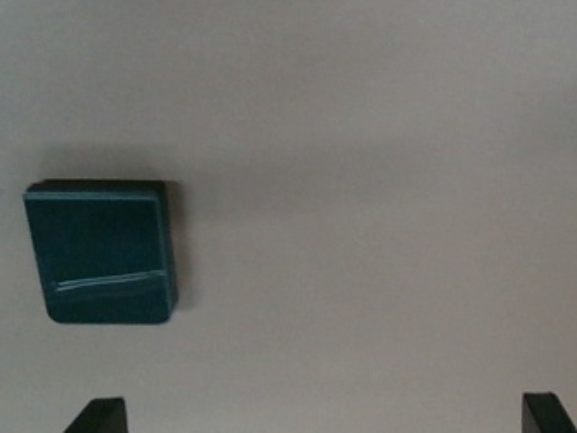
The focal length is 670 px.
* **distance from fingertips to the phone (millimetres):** 236
